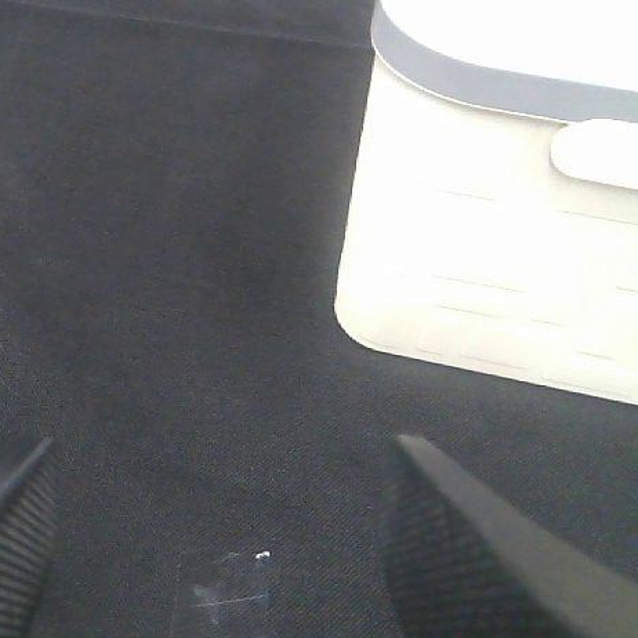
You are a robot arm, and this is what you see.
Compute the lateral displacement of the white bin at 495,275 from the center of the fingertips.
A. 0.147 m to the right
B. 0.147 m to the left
A. 0.147 m to the right
